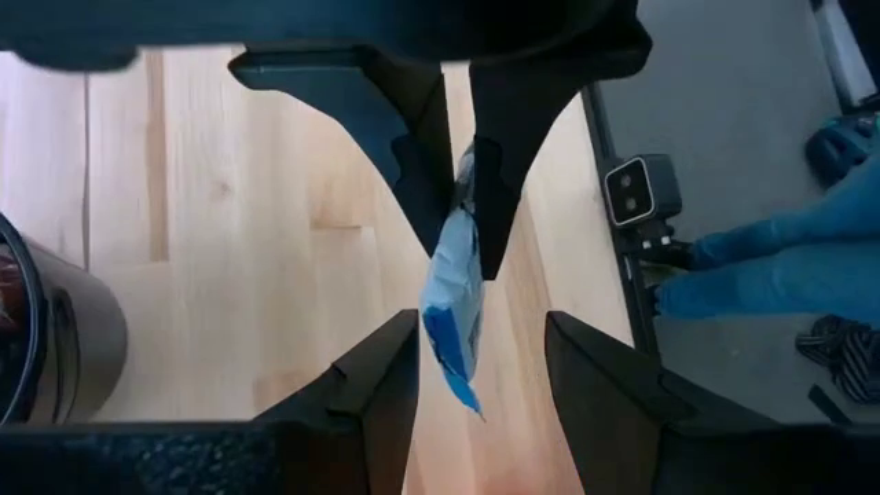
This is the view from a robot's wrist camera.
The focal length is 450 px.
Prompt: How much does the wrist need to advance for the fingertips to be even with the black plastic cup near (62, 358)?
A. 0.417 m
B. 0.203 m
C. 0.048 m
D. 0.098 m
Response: C. 0.048 m

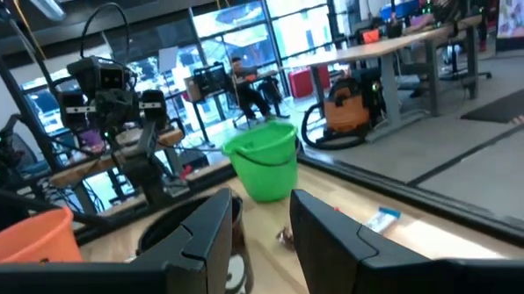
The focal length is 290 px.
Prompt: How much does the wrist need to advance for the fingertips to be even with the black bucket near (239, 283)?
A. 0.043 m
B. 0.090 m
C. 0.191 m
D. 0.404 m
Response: C. 0.191 m

